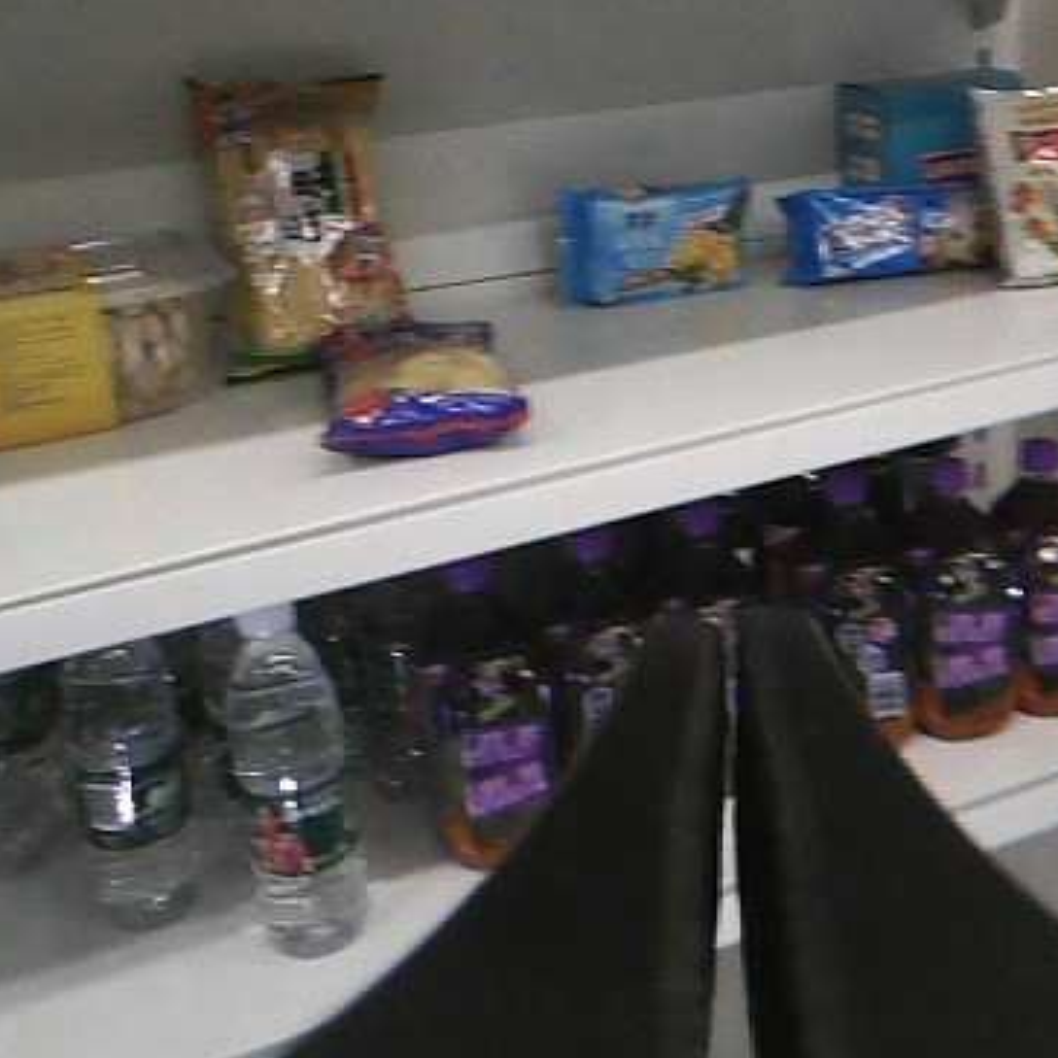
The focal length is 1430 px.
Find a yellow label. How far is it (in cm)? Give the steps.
Pixel: (33, 342)
Opposite edges: (24, 265), (51, 438)
Span in the image = sqrt((51 - 24)^2 + (438 - 265)^2) = 175 px
Physical span ≈ 10.5 cm
Depth = focal length * physical span / span in the image = 1430 * 10.5 / 175 = 85.8 cm
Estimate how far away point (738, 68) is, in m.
1.175
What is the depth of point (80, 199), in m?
0.976
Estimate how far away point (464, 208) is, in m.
1.100
